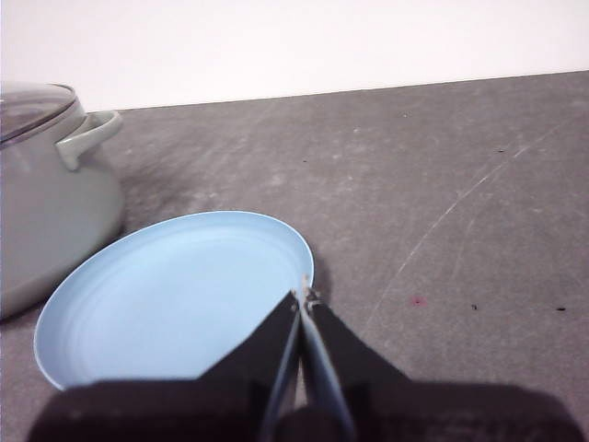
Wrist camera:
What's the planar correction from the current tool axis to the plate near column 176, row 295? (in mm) 98 left, 101 down
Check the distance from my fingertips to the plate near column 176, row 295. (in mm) 218
